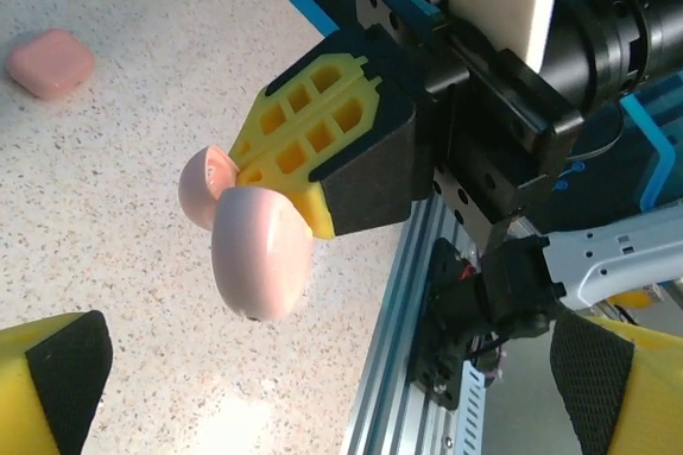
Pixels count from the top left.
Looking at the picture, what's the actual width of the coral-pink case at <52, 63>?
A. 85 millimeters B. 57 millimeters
B
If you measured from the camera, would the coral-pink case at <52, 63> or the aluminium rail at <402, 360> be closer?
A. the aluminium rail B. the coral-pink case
B
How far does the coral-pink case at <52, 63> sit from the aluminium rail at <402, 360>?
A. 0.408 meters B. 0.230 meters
A
